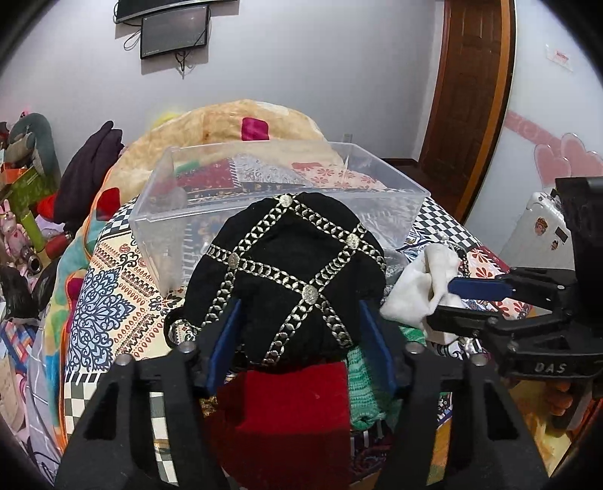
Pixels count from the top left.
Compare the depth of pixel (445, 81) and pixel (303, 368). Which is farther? pixel (445, 81)
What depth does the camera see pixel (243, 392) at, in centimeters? approximately 9.2 cm
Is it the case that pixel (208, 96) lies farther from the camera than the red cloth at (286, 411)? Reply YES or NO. YES
